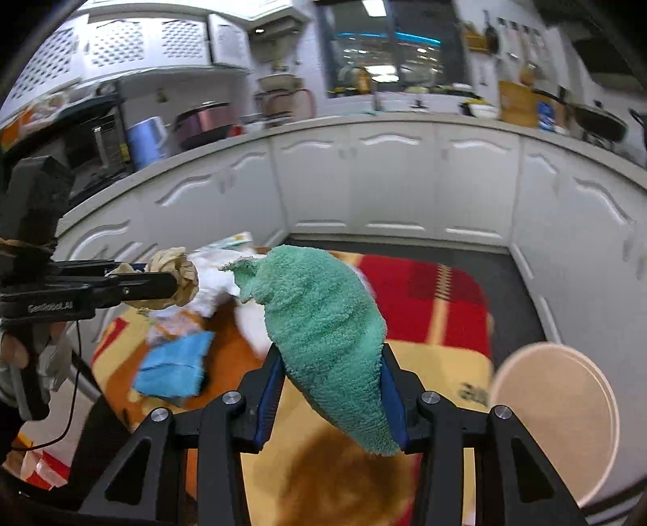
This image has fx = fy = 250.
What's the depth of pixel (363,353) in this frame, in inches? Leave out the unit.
3.8
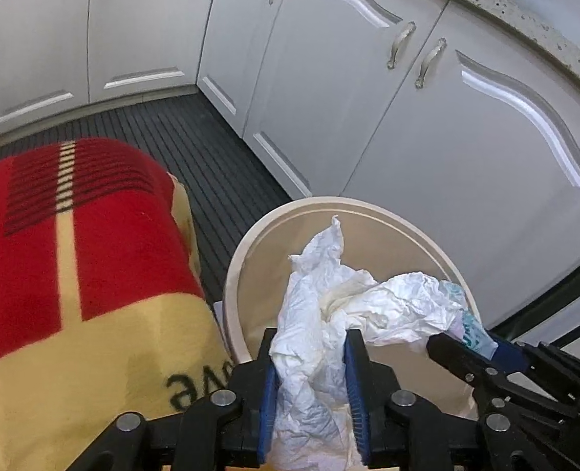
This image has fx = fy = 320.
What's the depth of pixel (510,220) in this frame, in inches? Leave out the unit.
16.6
